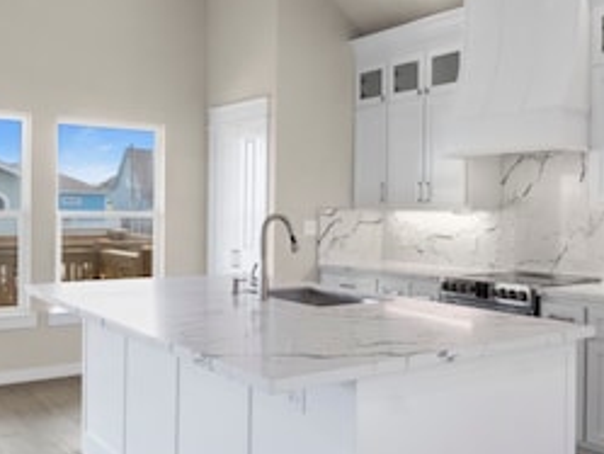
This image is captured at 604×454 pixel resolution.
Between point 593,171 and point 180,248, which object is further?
point 180,248

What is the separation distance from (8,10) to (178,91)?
1406mm

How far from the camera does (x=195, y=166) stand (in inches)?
259

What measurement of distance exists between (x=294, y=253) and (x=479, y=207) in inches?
58.9

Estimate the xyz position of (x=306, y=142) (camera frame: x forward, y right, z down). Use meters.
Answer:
(5.88, 0.06, -0.67)

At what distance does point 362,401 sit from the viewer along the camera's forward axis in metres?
2.05

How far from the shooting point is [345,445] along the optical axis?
2083 mm

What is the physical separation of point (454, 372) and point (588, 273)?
106 inches

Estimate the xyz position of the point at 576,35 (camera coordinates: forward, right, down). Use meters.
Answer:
(4.15, 1.60, -1.11)

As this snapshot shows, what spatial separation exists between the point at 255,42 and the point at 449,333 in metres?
4.08

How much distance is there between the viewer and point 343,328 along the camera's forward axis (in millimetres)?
2499

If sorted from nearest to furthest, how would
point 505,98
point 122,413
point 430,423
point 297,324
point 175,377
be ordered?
1. point 430,423
2. point 297,324
3. point 175,377
4. point 122,413
5. point 505,98

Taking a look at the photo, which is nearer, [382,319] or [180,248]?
[382,319]

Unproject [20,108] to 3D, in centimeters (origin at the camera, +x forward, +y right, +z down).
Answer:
(580, -207, -89)

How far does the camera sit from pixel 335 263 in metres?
5.93

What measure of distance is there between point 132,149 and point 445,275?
9.83ft

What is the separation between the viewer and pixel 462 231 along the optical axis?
5528 millimetres

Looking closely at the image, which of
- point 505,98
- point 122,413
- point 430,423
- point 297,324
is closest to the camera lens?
point 430,423

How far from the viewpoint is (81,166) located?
6160 millimetres

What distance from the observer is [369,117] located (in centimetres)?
597

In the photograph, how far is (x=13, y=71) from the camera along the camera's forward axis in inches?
226

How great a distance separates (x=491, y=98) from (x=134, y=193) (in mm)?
3222

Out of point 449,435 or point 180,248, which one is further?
point 180,248
